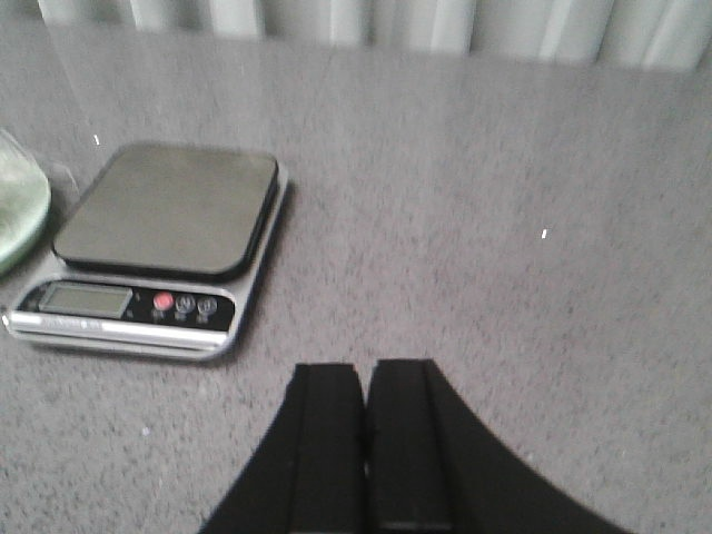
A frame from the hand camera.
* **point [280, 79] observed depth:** 632 millimetres
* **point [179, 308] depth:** 357 millimetres
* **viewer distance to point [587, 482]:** 306 millimetres
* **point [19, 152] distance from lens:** 474 millimetres
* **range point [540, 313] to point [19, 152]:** 446 millimetres
